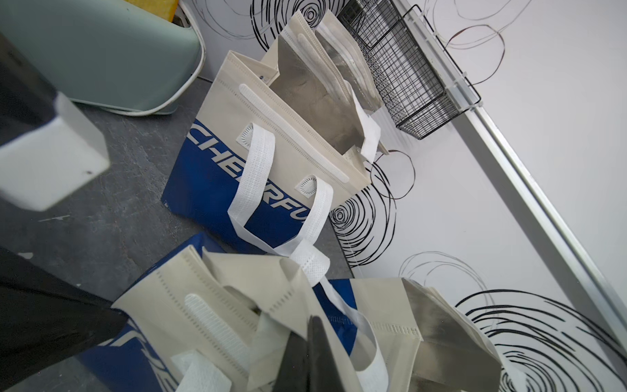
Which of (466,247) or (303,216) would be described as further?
(466,247)

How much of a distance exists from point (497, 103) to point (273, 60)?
1.568 feet

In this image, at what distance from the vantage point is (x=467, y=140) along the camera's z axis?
0.51 metres

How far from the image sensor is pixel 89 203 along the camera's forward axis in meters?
0.29

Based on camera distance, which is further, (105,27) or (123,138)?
(123,138)

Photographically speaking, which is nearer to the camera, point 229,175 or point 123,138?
point 229,175

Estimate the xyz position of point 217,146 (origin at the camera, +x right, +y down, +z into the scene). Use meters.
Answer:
(-0.110, -0.053, 0.260)

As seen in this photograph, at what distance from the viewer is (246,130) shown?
0.24 meters

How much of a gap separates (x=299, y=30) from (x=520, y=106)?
18.23 inches

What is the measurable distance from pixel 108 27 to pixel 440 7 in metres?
0.64

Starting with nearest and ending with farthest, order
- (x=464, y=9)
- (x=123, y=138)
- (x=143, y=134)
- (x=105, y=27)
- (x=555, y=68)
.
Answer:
(x=105, y=27)
(x=123, y=138)
(x=143, y=134)
(x=555, y=68)
(x=464, y=9)

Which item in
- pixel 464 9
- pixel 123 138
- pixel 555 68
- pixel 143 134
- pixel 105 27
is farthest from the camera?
pixel 464 9

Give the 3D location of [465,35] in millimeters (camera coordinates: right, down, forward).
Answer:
(331, -326, 513)

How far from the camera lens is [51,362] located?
0.11 meters

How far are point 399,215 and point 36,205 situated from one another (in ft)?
2.04

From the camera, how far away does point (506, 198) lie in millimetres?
472

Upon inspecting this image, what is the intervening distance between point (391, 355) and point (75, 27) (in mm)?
487

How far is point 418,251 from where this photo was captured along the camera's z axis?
0.58 metres

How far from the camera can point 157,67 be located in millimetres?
337

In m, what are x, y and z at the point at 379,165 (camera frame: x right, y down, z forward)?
(0.182, -0.077, 0.638)

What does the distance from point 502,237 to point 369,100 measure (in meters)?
0.38

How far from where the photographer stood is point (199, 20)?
51.6cm

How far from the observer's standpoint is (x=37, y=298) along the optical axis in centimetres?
9.9
